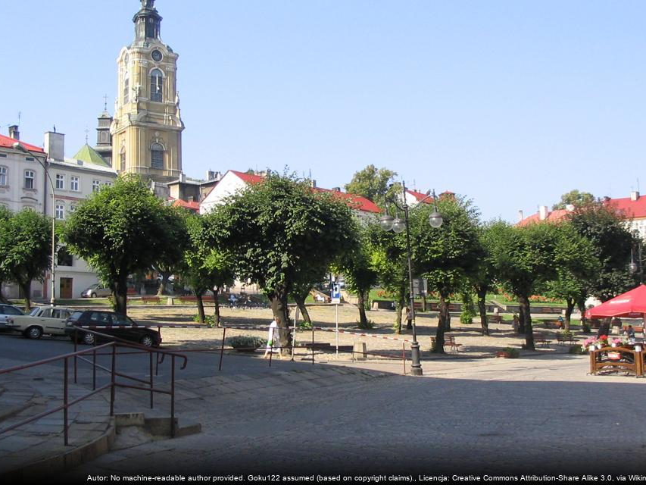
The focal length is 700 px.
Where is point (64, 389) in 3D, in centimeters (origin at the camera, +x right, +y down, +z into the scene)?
(-304, 174, 811)

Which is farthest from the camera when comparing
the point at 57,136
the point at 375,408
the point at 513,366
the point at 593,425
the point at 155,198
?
the point at 57,136

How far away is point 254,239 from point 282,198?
1939 mm

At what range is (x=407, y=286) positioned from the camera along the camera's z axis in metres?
44.0

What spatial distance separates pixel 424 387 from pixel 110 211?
17.7 m

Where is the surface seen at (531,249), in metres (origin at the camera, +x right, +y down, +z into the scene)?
(11.11, 0.38, 37.53)

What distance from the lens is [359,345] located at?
28281 mm

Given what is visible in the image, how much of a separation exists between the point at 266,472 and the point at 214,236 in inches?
794

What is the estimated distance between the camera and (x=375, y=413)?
12.9m

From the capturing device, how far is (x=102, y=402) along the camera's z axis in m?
10.9

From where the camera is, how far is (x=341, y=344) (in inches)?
1423

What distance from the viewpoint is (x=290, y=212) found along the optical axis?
2633 cm

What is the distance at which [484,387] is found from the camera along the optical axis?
17.6m

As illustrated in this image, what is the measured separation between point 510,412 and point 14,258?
3454cm

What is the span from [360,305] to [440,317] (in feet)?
50.2

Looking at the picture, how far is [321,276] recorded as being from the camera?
97.1 ft

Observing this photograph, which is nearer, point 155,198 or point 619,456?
point 619,456

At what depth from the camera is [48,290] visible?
6088 centimetres

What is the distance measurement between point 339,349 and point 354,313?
1277 inches

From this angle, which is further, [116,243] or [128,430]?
[116,243]

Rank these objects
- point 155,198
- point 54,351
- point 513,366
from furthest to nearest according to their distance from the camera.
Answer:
point 155,198, point 513,366, point 54,351

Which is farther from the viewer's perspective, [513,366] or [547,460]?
[513,366]

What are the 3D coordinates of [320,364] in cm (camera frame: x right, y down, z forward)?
(-7, 383, 2195)
